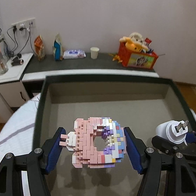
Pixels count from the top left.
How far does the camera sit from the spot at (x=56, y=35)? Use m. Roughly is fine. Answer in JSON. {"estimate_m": 0.70}
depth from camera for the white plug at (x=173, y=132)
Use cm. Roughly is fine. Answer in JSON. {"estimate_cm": 12}
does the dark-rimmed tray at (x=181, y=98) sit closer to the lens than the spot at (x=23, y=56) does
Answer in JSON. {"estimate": true}
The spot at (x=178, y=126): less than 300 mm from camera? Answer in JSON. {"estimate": true}
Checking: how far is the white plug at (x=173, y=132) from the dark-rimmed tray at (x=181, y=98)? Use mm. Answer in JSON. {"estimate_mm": 120}
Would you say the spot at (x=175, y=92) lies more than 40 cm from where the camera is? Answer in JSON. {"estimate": false}
